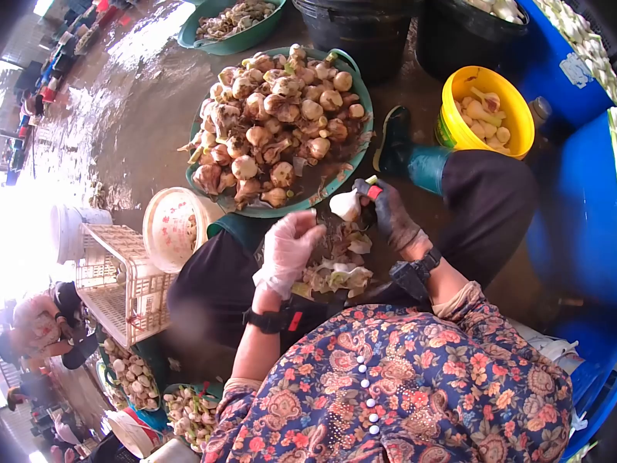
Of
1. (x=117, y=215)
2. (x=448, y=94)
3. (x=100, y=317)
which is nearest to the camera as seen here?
(x=448, y=94)

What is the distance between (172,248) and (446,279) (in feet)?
2.598

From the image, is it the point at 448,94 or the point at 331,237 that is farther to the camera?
the point at 331,237

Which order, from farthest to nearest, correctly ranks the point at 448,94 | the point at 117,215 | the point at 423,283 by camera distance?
the point at 117,215 > the point at 448,94 > the point at 423,283

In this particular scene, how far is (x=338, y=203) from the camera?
39.0 centimetres

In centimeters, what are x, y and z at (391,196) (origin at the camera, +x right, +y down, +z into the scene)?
(13.0, -5.6, 35.7)

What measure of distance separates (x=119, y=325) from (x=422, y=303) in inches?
41.42

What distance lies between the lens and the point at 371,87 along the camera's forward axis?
84.2 centimetres

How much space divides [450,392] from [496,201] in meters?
0.328

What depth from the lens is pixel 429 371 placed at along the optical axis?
16.0 cm

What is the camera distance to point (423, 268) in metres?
0.326

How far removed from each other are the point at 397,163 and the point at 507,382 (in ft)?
1.917

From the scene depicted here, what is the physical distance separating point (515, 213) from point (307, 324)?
0.417 meters

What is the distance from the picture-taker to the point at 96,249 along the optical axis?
80.5cm

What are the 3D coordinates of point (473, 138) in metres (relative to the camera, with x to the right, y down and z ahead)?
(0.361, -0.207, 0.401)

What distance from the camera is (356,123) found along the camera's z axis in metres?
0.560

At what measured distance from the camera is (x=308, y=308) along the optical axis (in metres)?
0.388

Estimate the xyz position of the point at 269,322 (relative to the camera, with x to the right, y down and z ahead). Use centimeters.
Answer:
(-5.9, 13.8, 33.8)

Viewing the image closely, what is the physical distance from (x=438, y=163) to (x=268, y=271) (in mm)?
428

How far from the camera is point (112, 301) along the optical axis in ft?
2.795

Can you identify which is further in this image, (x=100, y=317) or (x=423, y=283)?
(x=100, y=317)

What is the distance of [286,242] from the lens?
353mm
